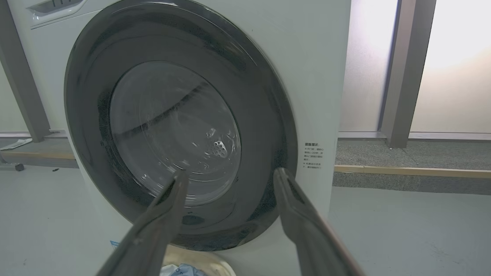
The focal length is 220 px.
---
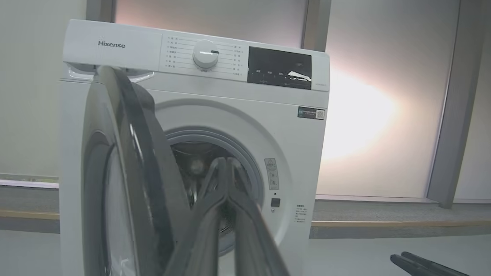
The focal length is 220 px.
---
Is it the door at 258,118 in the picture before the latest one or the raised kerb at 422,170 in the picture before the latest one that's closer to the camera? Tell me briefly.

I'd say the door.

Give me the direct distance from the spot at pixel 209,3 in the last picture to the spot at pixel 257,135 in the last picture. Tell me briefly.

approx 884 mm

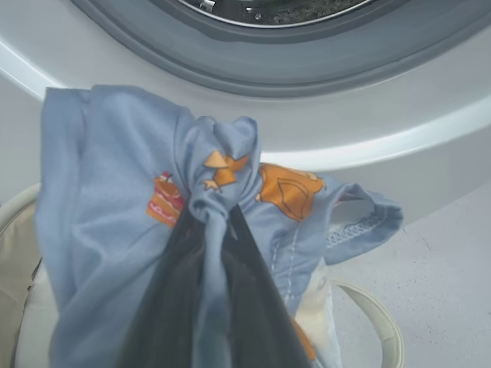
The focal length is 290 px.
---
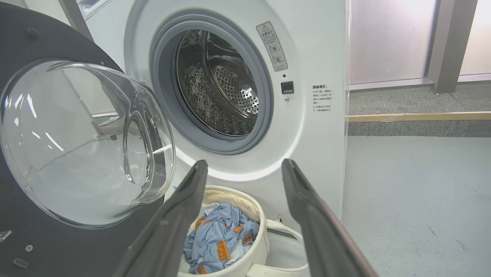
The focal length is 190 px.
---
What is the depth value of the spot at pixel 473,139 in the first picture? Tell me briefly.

Estimated at 1200 mm.

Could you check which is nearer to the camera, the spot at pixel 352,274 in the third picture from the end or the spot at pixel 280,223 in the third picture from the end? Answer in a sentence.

The closer one is the spot at pixel 280,223 in the third picture from the end.

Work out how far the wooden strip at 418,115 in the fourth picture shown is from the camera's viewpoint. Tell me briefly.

That's 823 mm.

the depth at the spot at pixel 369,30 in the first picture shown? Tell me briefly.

Roughly 1160 mm.

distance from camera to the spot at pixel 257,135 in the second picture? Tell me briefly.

Somewhere near 514 mm.

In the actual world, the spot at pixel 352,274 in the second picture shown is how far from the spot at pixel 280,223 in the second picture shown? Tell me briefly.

My estimate is 719 mm.

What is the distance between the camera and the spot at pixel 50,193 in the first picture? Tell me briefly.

Estimated at 1192 mm.

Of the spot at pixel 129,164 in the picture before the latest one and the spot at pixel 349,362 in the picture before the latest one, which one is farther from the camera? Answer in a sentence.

The spot at pixel 349,362 in the picture before the latest one is further away.

